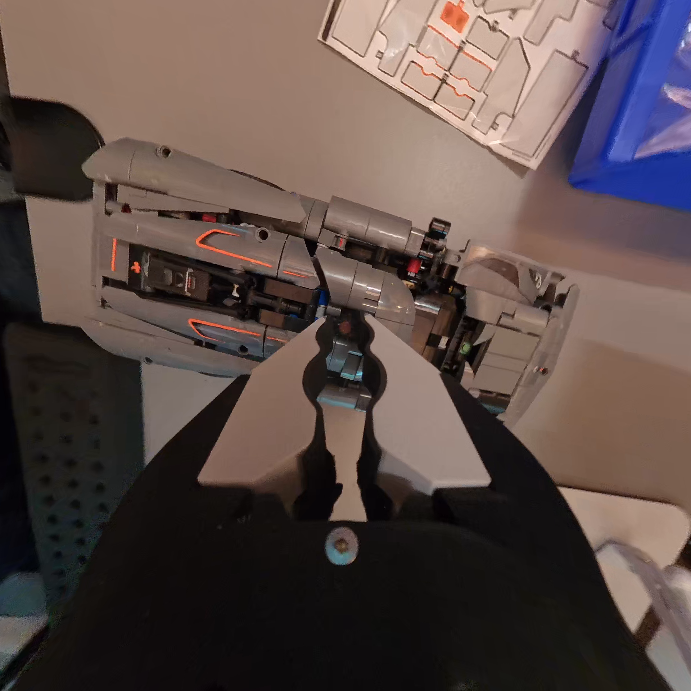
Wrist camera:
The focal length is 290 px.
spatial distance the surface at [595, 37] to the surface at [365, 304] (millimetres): 213
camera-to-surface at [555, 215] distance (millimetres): 200
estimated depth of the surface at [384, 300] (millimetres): 152
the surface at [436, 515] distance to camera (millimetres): 61
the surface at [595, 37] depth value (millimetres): 172
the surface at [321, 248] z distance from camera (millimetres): 148
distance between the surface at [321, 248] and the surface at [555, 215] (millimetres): 170
